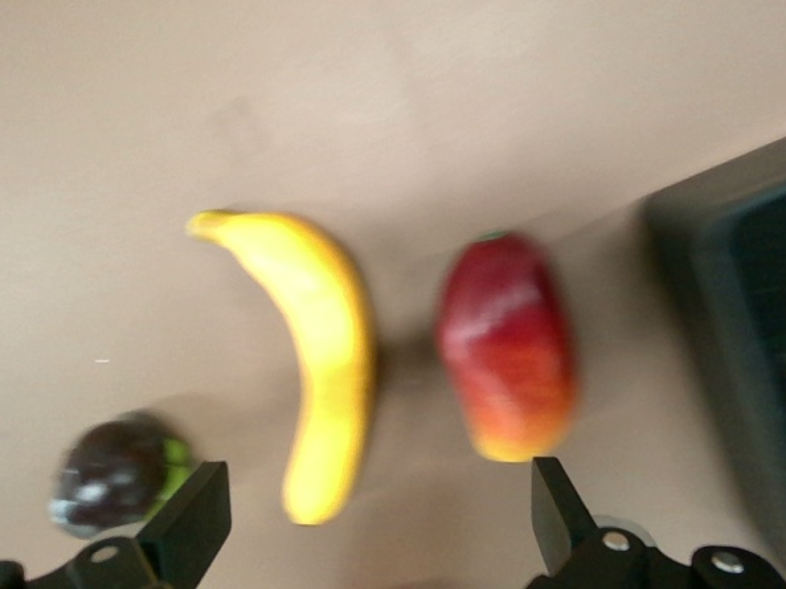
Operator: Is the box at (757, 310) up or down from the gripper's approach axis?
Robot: Go up.
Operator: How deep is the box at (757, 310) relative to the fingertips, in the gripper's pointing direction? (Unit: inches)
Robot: 4.4 in in the pointing direction.
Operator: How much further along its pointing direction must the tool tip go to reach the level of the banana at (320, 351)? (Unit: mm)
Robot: 97 mm from the fingertips.
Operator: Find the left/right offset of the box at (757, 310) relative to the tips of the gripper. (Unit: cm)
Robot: Should be 19.4 cm to the right.
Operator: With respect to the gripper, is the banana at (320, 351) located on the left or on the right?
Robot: Confirmed: left.
